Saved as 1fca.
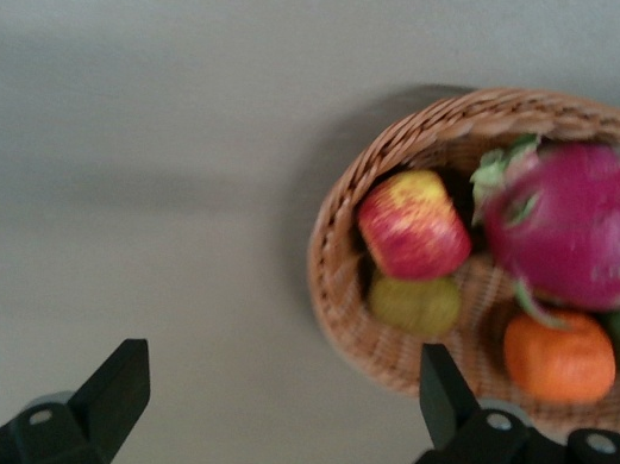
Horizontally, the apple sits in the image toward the right.
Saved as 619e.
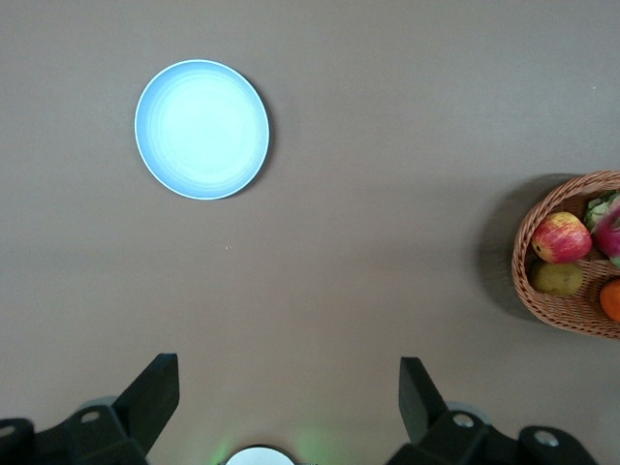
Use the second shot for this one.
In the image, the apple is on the right.
